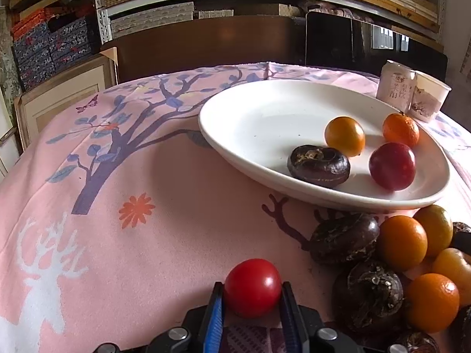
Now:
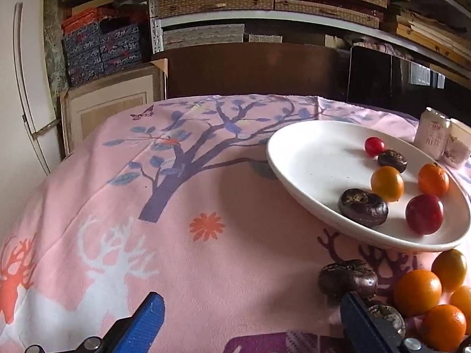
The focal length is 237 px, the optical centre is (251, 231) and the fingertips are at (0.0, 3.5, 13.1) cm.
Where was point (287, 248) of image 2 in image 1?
[224, 222]
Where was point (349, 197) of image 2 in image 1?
[300, 155]
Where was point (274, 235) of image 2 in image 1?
[209, 209]
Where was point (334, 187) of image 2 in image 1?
[283, 147]
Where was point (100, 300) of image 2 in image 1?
[37, 308]
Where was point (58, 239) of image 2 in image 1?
[2, 250]
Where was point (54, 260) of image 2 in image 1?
out of view
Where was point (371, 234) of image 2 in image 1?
[329, 194]
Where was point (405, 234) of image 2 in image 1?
[371, 191]
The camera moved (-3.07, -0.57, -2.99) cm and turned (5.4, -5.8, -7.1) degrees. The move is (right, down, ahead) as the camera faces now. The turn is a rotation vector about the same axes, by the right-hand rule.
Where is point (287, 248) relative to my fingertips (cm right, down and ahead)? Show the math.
In image 1: (224, 222)
Lens distortion: small
Without the rotation = (224, 222) rotated by (-5.4, 5.8, 7.1) degrees = (248, 243)
Parallax in x = 248 - 287 = -39 px
Pixels from centre = 248 - 251 = -3 px
Depth = (focal length · move right - pixels from centre · move ahead) / parallax = (237 · (-3.07) - (-3) · (-2.99)) / (-39) = (-727.59 - 8.97) / (-39) = -736.56 / (-39) = 18.9 cm
Right of the camera = (x - centre x) · depth / focal length = (287 - 251) · 18.9 / 237 = 2.9 cm
Down from the camera = (y - centre y) · depth / focal length = (248 - 231) · 18.9 / 237 = 1.4 cm
Offset = (right, down, depth) - fingertips = (2.9, 1.4, 18.9) - (0.0, 3.5, 13.1) = (2.9, -2.1, 5.8) cm
Is that point where the fingertips would close? no
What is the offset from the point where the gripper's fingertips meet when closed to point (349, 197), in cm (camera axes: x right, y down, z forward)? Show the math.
In image 1: (300, 155)
Lens distortion: too large to triangulate
Depth ≈ 19.7 cm
Right of the camera ≈ 8.7 cm
Down from the camera ≈ -3.1 cm
Offset = (right, down, depth) - fingertips = (8.7, -3.1, 19.7) - (0.0, 3.5, 13.1) = (8.7, -6.6, 6.6) cm
Is that point where the fingertips would close? no
